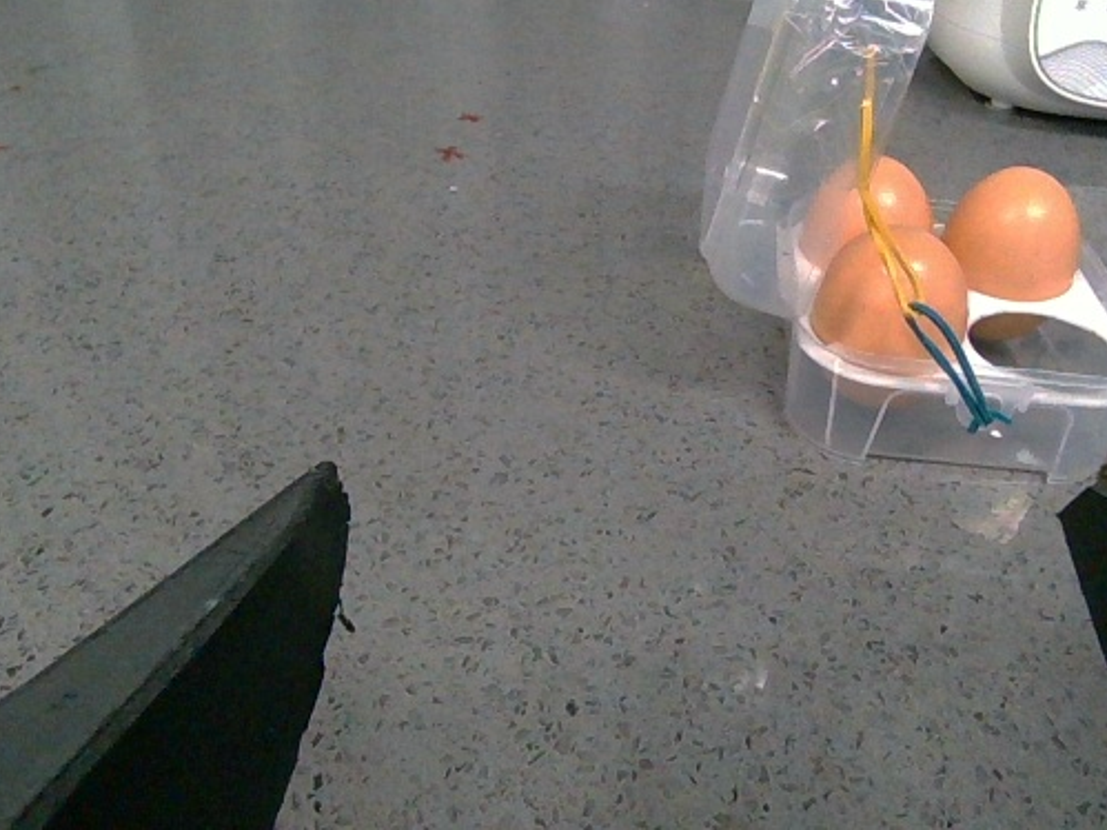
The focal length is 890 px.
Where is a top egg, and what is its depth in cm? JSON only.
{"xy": [1012, 231], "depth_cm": 26.7}
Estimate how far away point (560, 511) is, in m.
0.228
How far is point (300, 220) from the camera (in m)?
0.355
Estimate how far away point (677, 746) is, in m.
0.176
